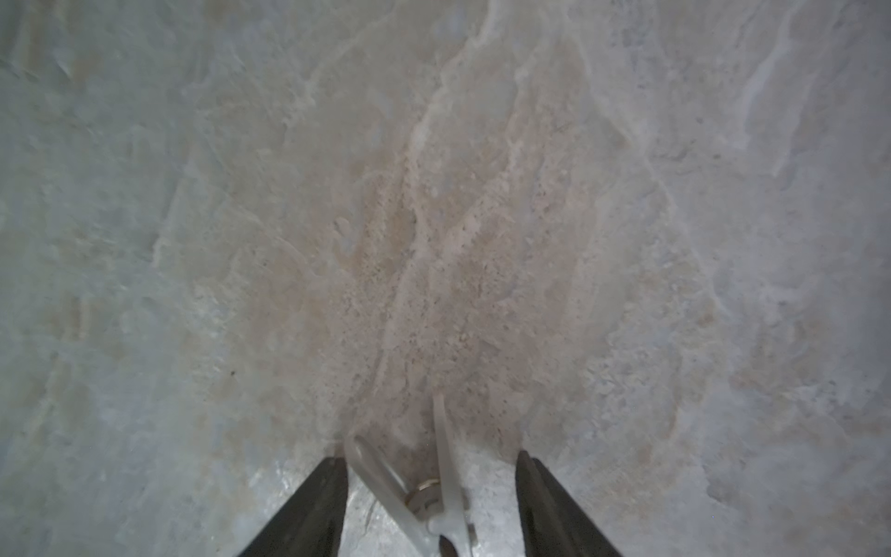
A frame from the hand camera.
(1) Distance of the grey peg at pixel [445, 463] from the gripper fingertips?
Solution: 0.3 centimeters
